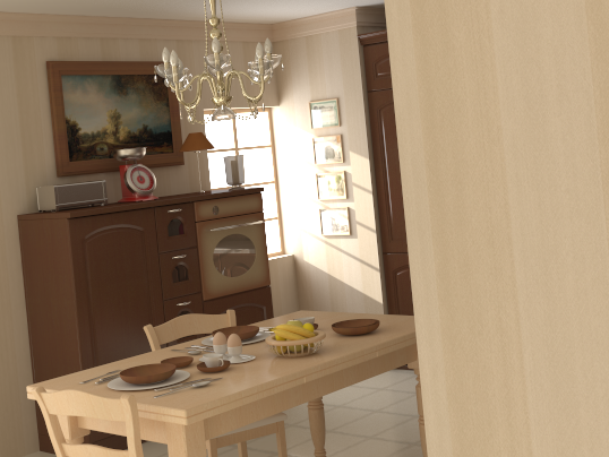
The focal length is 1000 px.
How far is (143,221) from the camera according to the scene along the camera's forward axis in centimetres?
577

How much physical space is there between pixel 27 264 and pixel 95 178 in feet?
2.37

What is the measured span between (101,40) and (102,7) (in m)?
0.43

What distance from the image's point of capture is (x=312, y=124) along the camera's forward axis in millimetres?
7156

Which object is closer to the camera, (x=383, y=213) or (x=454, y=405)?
(x=454, y=405)

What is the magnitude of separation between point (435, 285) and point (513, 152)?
270 mm

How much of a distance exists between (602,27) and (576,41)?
0.04 metres

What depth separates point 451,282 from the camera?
166 cm

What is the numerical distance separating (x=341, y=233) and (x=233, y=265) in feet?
3.56

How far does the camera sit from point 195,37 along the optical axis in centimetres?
672

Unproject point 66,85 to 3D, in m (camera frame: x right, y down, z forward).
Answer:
(-1.42, -0.85, 5.93)

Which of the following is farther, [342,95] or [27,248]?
[342,95]

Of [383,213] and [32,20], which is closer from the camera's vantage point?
[32,20]

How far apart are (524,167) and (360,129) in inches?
212

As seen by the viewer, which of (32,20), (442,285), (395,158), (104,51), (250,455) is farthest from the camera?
(395,158)

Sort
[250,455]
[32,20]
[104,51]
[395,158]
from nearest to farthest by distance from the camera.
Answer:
[250,455] → [32,20] → [104,51] → [395,158]

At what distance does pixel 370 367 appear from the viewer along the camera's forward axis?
414 centimetres

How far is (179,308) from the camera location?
5.96m

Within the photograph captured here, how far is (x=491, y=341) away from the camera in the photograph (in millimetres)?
1619

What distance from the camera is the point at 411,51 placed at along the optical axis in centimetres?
165

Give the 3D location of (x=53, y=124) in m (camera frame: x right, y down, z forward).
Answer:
(-1.47, -0.61, 5.86)

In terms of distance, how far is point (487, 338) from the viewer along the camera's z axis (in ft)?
5.33

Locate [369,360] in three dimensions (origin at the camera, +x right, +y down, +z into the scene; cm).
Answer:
(26, 53, 413)
